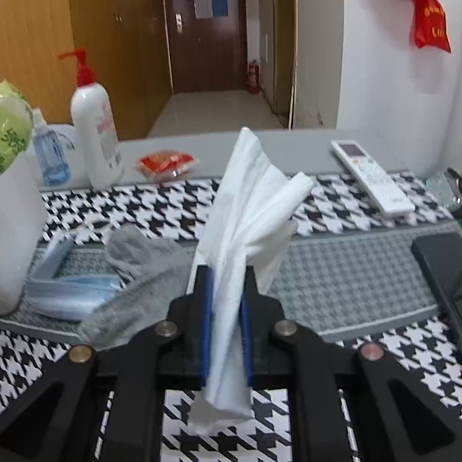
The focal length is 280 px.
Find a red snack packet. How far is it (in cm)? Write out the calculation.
Position in the image: (160, 164)
Opposite edges: (139, 169), (195, 160)
Size in the image = √((195 - 139)² + (169 - 160)²) = 57 px
Actual size ≈ 8.4 cm
Distance from the camera = focal length · actual size / size in the image = 280 · 8.4 / 57 = 41.3 cm
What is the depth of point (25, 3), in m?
0.91
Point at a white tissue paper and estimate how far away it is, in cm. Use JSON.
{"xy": [250, 227], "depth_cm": 12.4}
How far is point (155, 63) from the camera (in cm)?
276.8
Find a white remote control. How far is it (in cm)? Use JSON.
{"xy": [381, 187], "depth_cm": 32.1}
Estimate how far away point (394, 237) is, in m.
0.27
